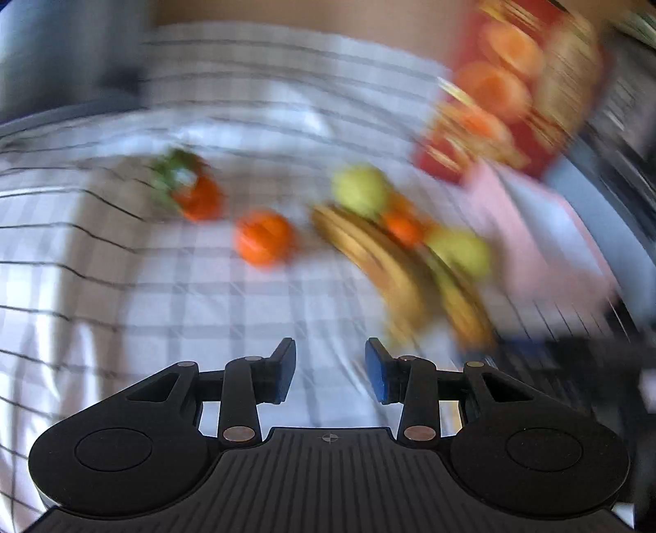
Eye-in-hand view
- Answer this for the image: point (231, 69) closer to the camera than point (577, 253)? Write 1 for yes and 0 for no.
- 1
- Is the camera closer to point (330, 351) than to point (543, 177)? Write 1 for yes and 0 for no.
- 1
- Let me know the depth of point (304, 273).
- about 26 cm
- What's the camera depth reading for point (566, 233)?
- about 40 cm
